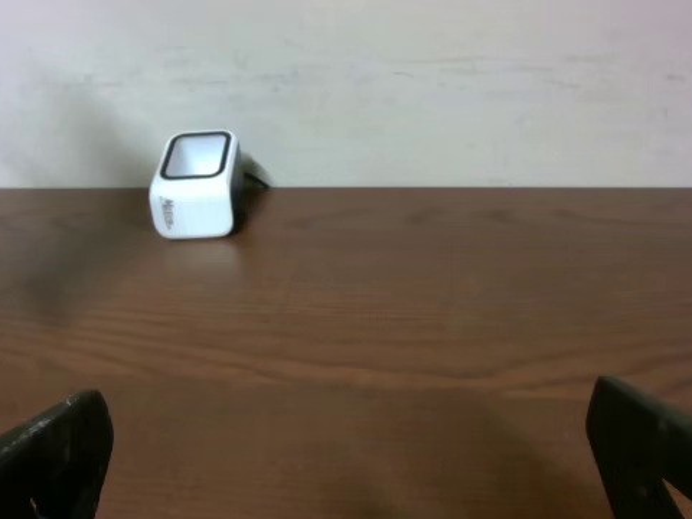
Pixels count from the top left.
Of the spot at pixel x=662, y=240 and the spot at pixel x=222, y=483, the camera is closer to the spot at pixel x=222, y=483.
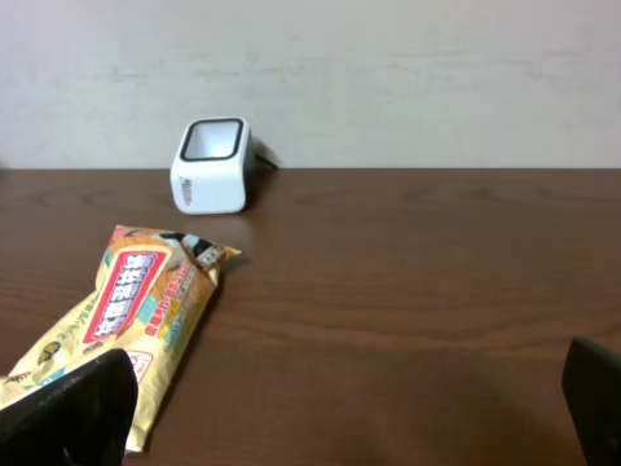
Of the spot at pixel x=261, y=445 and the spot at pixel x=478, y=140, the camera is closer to the spot at pixel x=261, y=445.
